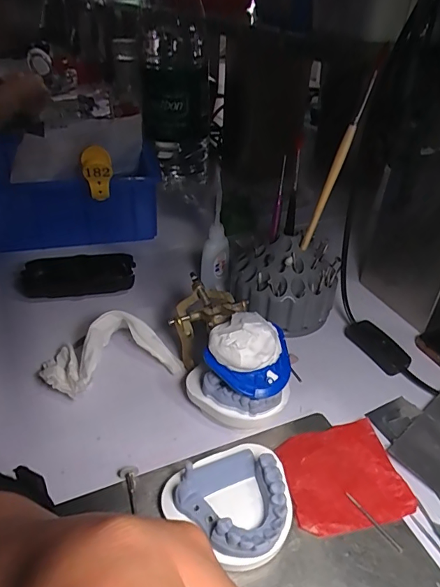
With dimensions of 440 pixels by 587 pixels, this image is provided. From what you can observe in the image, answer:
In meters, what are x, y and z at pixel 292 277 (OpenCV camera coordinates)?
(0.067, -0.015, 0.397)

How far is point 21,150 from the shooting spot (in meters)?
0.45

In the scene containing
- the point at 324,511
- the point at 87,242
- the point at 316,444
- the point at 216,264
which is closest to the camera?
the point at 324,511

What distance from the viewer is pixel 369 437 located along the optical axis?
0.32 metres

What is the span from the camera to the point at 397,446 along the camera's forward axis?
31.3 centimetres

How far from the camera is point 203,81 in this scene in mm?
626

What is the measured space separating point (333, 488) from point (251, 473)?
0.06 metres

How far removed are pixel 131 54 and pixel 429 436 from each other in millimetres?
660

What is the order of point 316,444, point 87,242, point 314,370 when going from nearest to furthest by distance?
point 316,444
point 314,370
point 87,242

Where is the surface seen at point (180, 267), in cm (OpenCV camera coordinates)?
(-4.5, -2.9, 49.1)

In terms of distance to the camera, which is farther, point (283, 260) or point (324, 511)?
point (283, 260)

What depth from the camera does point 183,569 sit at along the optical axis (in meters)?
0.11

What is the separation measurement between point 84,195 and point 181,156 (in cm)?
23.5

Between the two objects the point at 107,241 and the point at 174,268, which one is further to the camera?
the point at 107,241

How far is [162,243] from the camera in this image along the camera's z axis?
56.7cm

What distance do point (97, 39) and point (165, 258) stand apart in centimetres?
145.7

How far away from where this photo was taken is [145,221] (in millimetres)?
534

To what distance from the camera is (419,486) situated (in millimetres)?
291

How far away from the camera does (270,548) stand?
0.24 m

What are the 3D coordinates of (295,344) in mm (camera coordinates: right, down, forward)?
(72, 48, 405)

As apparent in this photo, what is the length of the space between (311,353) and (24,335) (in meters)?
0.32

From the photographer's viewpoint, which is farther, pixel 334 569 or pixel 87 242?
pixel 87 242

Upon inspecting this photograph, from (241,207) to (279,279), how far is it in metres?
0.19
